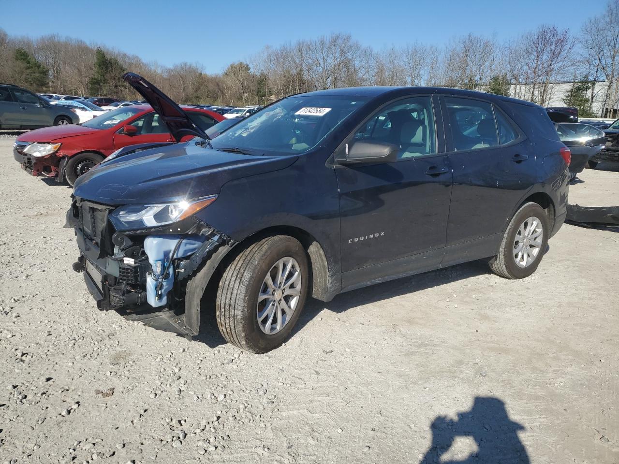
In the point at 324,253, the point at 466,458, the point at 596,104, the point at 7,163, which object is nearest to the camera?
the point at 466,458

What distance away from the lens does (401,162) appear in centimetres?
390

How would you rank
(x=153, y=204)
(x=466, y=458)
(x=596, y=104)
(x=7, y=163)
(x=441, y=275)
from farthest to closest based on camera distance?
(x=596, y=104), (x=7, y=163), (x=441, y=275), (x=153, y=204), (x=466, y=458)

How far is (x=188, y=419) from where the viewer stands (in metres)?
2.75

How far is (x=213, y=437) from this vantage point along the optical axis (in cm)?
261

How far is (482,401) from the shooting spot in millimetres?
3010

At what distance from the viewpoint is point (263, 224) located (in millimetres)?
3168

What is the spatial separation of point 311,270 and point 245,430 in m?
1.31

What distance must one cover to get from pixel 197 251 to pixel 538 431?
225 cm

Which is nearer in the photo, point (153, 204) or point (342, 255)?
point (153, 204)

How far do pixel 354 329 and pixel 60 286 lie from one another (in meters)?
2.74

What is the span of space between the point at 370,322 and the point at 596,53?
46.5m

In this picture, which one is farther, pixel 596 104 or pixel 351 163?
pixel 596 104

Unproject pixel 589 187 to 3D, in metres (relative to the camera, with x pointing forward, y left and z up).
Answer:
(11.51, -6.64, 1.06)

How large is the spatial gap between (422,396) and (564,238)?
194 inches

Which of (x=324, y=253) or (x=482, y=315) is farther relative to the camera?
(x=482, y=315)

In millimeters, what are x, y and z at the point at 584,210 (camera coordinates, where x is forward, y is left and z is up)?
(7309, -4141, 324)

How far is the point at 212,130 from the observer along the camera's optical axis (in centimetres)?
775

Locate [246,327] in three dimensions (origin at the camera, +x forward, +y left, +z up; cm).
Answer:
(319, 42, -63)

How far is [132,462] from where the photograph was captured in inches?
94.6

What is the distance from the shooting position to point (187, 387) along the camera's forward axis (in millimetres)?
3039

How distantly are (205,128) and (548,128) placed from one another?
6.76 m

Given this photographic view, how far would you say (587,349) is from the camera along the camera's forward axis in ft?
12.2
